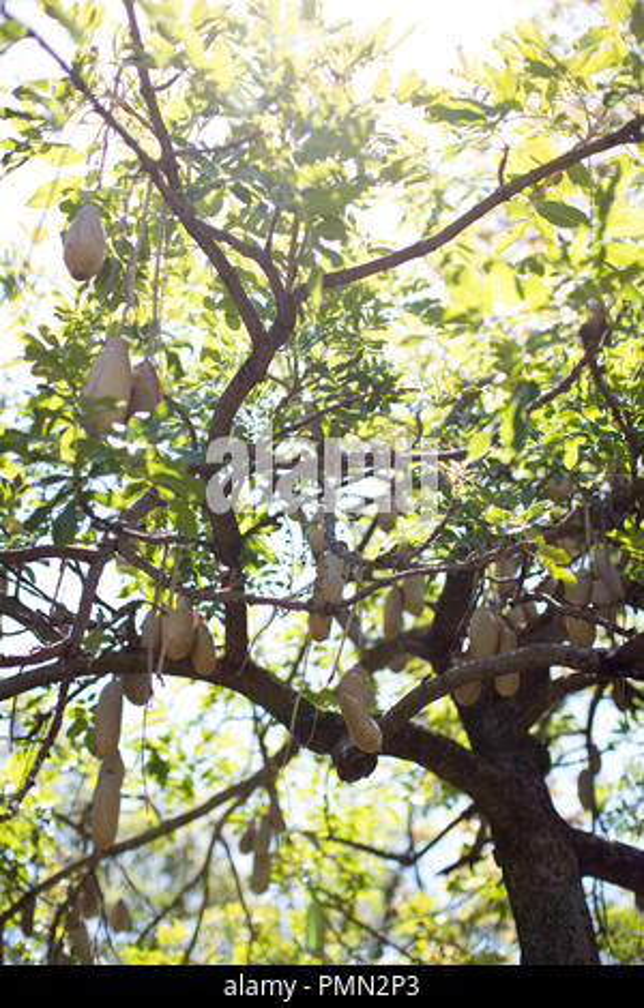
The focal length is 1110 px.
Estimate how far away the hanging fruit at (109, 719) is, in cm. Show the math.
Endpoints: (110, 680), (104, 758)
Physical size ~ 13.6 cm
Size in pixels = sqrt((110 - 104)**2 + (758 - 680)**2) = 78 px
Depth = focal length * physical size / size in pixels = 1110 * 13.6 / 78 = 193.5 cm
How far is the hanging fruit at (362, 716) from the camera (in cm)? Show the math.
Endpoints: (352, 668), (371, 754)
Physical size ~ 16.5 cm
Size in pixels = sqrt((371 - 352)**2 + (754 - 668)**2) = 88 px
Depth = focal length * physical size / size in pixels = 1110 * 16.5 / 88 = 208.1 cm
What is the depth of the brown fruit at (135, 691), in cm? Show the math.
Endpoints: (136, 672), (137, 706)
Physical size ~ 6.6 cm
Size in pixels = sqrt((137 - 136)**2 + (706 - 672)**2) = 34 px
Depth = focal length * physical size / size in pixels = 1110 * 6.6 / 34 = 215.5 cm
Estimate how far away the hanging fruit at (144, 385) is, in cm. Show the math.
Endpoints: (149, 360), (142, 414)
Physical size ~ 7.7 cm
Size in pixels = sqrt((149 - 142)**2 + (414 - 360)**2) = 54 px
Depth = focal length * physical size / size in pixels = 1110 * 7.7 / 54 = 158.3 cm
